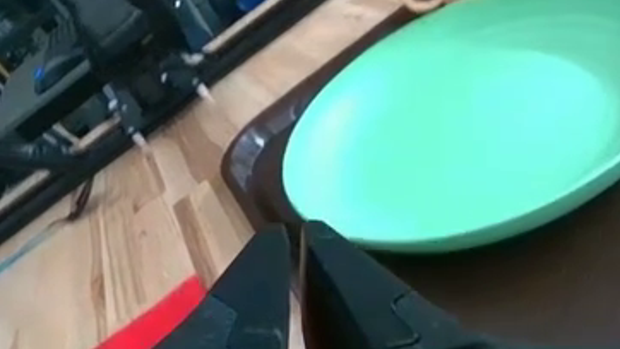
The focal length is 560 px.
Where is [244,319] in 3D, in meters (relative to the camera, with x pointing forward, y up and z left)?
(0.067, -0.017, 0.008)

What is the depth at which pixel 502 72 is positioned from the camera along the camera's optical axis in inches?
16.32

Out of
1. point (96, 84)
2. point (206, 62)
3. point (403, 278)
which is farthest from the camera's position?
point (96, 84)

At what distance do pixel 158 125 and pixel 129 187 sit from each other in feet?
0.403

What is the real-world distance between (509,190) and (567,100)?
78mm

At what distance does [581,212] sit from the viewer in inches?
12.12

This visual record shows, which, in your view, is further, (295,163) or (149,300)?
(149,300)

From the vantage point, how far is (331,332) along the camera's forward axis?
0.078m

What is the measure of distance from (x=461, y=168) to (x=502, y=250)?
6.9 cm

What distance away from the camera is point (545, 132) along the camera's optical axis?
1.158 ft

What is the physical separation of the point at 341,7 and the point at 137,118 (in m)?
0.306

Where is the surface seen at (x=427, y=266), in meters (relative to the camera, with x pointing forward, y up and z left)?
(0.331, -0.052, -0.065)

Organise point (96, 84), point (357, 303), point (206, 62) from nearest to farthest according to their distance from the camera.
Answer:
point (357, 303) → point (206, 62) → point (96, 84)

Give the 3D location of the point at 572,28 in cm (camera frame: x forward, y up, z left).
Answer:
(39.3, 9.9, -17.4)

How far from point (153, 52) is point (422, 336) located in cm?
72.4

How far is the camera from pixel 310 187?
15.43 inches

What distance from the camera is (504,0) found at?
43.6cm

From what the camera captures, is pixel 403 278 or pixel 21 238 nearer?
pixel 403 278

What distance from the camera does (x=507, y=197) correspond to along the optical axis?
32.8cm

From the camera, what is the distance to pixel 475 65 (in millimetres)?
436

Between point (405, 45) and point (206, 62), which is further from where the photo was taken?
point (206, 62)

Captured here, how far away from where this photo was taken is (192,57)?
0.810m

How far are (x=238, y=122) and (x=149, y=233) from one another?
163mm
